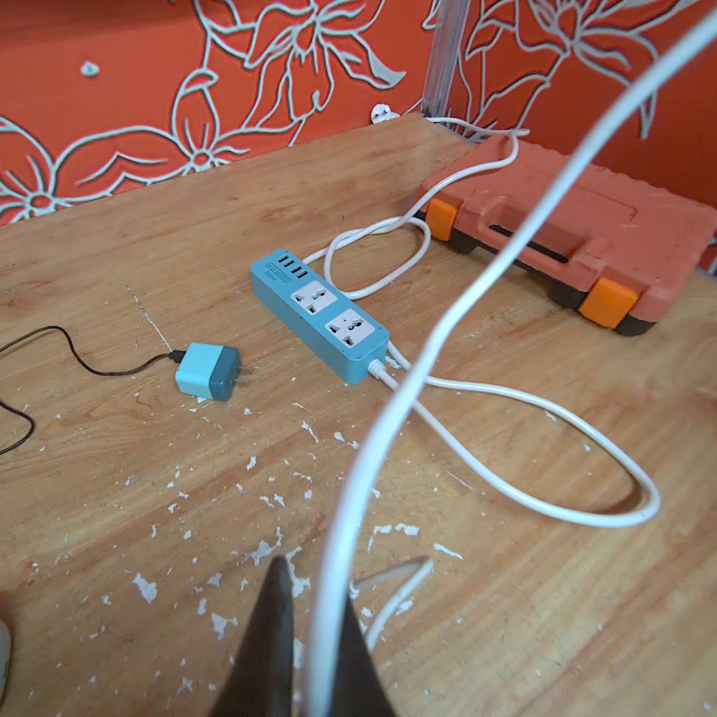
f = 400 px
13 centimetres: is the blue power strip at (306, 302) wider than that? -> no
